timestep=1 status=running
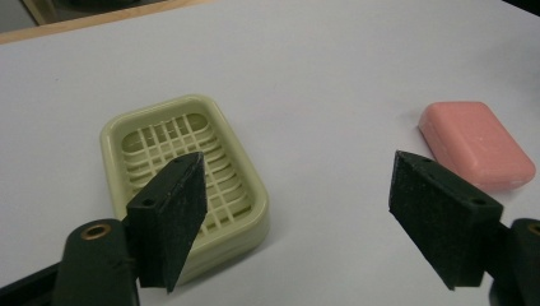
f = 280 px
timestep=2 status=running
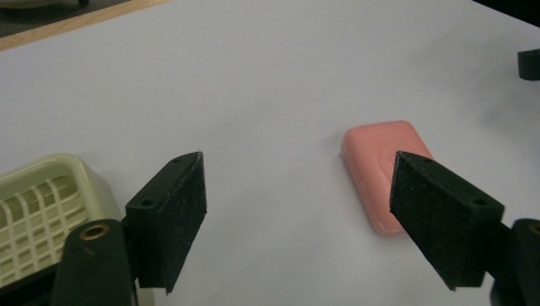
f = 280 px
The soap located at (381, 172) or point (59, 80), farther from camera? point (59, 80)
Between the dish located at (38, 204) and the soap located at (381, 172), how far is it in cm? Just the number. 21.8
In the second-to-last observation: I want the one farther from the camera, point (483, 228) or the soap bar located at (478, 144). soap bar located at (478, 144)
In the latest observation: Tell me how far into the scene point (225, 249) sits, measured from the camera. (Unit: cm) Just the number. 17.4
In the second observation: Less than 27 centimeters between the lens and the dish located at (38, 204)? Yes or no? Yes.
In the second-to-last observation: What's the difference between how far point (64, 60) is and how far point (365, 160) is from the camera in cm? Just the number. 6.1
